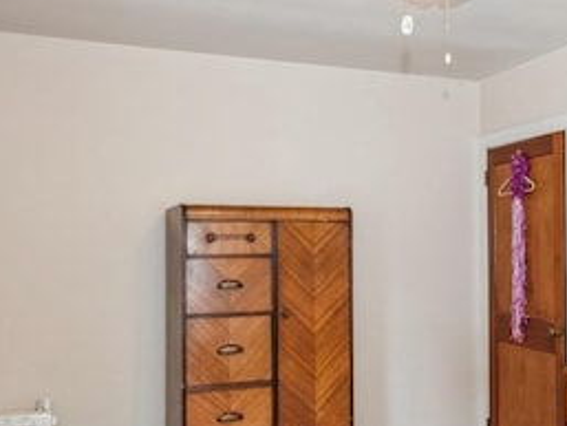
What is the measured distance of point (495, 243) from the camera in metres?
4.38

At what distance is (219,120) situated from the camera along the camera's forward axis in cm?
405

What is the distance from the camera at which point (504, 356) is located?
14.0 ft

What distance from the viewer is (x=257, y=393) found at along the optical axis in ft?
11.6

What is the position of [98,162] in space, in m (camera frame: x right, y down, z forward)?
(-0.96, -0.26, 3.83)

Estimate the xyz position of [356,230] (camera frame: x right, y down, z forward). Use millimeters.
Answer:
(445, 112, 4262)

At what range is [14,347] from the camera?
11.9 feet

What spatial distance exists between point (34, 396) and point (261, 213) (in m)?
1.47

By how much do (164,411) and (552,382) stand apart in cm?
213

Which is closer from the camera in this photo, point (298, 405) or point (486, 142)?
point (298, 405)

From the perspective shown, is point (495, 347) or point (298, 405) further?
point (495, 347)

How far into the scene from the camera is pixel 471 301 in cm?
448

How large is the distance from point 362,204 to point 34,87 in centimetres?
191

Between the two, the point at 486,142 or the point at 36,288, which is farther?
the point at 486,142

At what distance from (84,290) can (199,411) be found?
89 cm

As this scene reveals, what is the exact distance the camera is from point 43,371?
3.66 meters

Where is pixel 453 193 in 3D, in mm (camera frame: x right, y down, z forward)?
(1089, -121, 4492)

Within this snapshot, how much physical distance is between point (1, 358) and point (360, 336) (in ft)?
6.42

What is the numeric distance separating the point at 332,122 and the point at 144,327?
1599 millimetres

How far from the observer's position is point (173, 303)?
3.69 metres

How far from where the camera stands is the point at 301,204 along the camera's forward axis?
4.16 m
